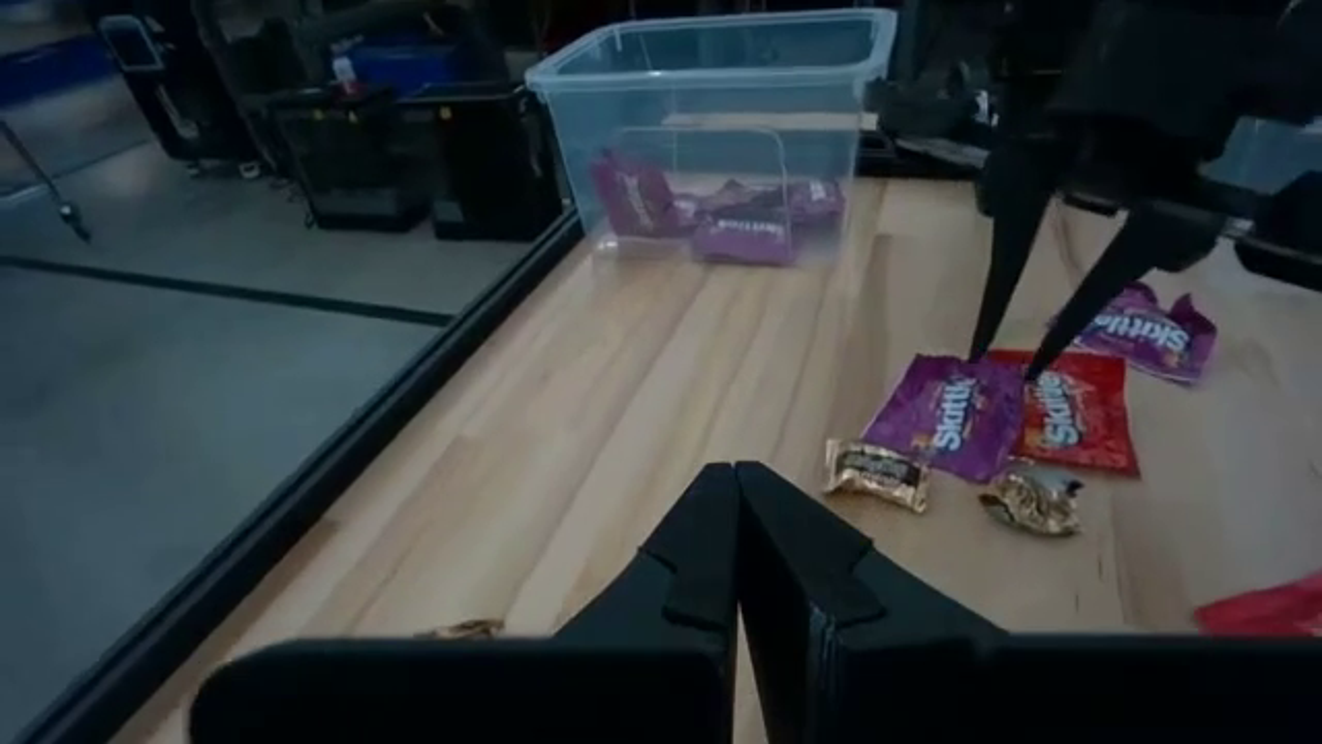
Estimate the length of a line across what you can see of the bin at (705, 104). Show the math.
Actual size ≈ 21.9 cm
Edges: (560, 149), (859, 134)
Apparent size = sqrt((859 - 560)^2 + (149 - 134)^2) = 299 px
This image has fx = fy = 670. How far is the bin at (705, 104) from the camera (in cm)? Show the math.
Depth = focal length * actual size / apparent size = 670 * 21.9 / 299 = 49.1 cm
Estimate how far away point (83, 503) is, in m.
1.656
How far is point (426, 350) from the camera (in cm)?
45.0
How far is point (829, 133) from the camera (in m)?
0.440
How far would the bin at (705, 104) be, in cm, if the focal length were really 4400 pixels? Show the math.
Depth = focal length * actual size / apparent size = 4400 * 21.9 / 299 = 322.3 cm
